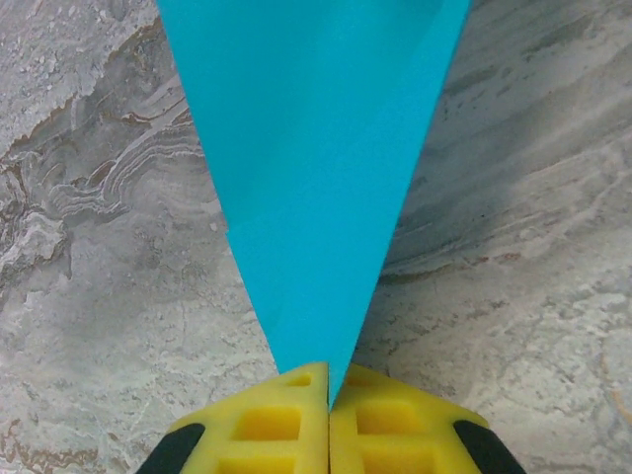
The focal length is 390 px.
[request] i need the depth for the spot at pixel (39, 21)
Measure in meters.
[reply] Somewhere near 0.161 m.
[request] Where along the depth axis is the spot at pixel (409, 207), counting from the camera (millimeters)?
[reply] The camera is 98 mm from the spot at pixel (409, 207).
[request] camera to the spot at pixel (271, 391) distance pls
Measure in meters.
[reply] The depth is 0.075 m.
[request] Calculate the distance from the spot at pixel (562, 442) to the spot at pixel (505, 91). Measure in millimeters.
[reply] approx 79 mm
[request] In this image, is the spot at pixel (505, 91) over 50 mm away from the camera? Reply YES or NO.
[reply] YES
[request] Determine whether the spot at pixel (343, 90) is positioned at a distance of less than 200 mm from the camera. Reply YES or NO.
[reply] YES
